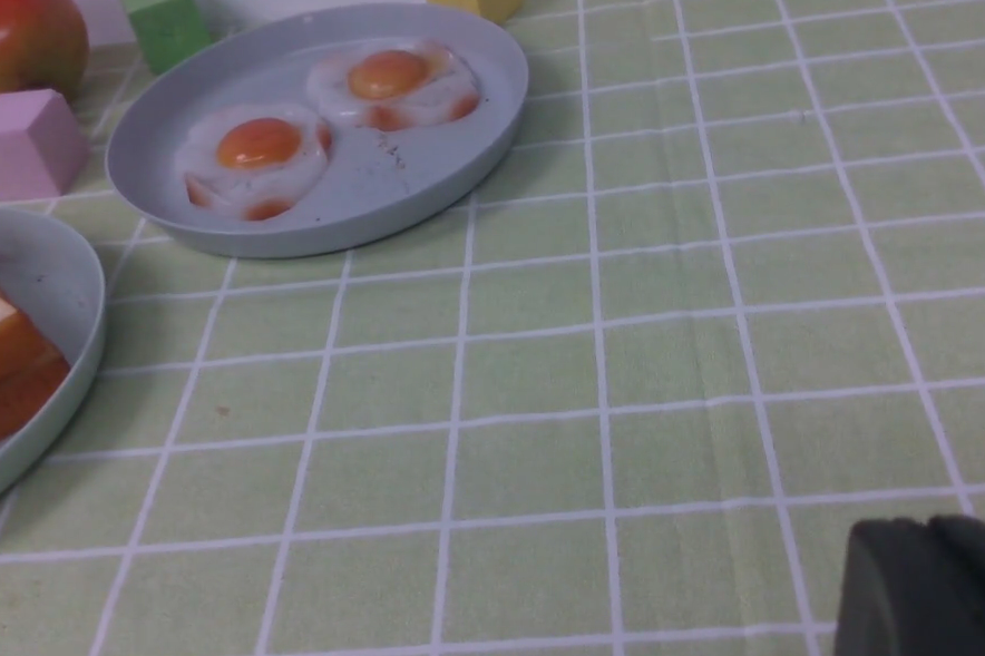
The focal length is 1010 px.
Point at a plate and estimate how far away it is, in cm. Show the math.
Position in the image: (400, 173)
Edges: (113, 184), (527, 80)
Apparent size = √((527 − 113)² + (184 − 80)²) = 427 px
Physical size ≈ 18.1 cm
Depth = focal length × physical size / apparent size = 1010 × 18.1 / 427 = 42.8 cm
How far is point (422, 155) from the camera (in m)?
0.431
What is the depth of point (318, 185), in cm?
42.6
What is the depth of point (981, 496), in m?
0.272
